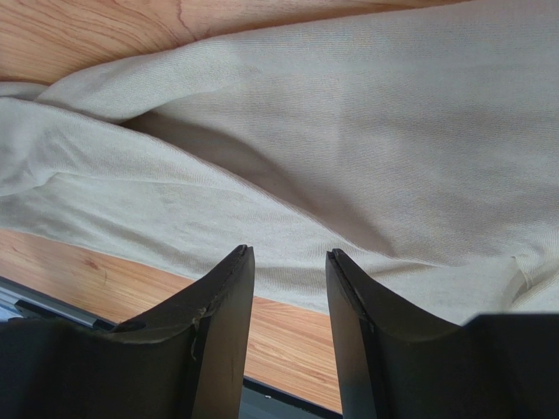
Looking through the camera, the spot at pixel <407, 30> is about 15 cm away.
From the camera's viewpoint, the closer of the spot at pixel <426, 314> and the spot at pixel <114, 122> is the spot at pixel <426, 314>.
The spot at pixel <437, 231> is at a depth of 20 cm.
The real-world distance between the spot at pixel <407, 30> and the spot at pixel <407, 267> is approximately 13 cm.
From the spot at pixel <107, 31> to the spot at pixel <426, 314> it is 21 cm.
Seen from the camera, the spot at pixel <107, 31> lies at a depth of 20 cm.
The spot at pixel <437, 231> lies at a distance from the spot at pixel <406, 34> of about 10 cm.
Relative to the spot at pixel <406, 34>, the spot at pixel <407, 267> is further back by 8 cm.
